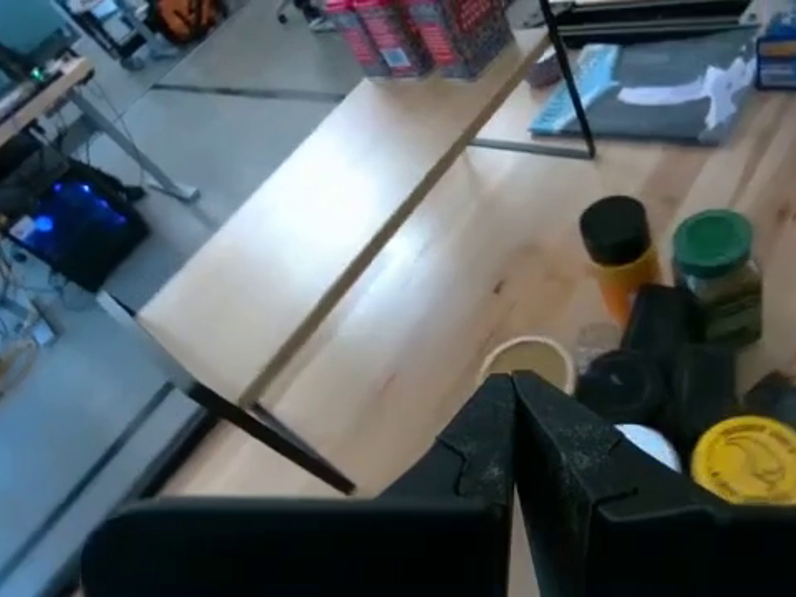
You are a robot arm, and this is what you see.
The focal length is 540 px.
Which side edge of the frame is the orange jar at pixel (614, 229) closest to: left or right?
right
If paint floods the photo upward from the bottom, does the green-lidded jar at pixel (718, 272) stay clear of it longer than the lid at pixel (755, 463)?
yes
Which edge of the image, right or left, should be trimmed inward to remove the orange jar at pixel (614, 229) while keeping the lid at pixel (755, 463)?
left
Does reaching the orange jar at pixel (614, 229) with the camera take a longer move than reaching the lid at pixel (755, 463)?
yes
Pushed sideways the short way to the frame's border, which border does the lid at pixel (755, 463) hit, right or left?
right
